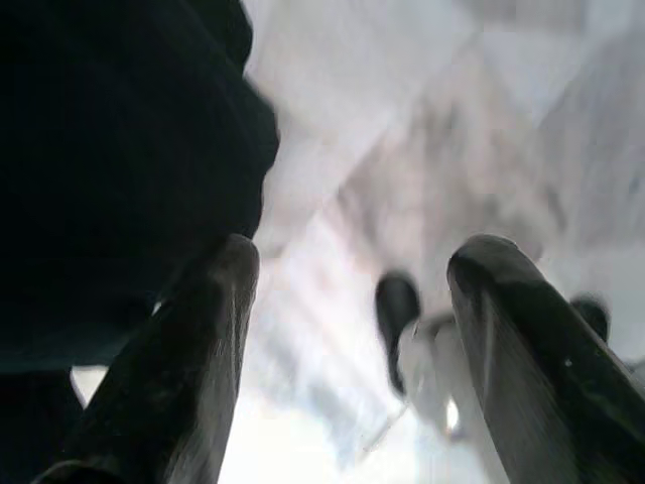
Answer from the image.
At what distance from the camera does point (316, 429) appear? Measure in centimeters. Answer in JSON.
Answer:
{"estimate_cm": 61.6}
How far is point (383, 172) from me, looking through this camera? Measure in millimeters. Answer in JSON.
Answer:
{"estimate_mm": 626}
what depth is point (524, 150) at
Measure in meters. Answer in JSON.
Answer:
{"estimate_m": 0.611}
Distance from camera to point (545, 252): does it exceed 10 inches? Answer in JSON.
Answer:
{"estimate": true}
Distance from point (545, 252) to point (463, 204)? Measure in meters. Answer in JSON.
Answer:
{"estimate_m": 0.139}
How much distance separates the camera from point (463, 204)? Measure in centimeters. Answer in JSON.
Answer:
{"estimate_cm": 61.3}
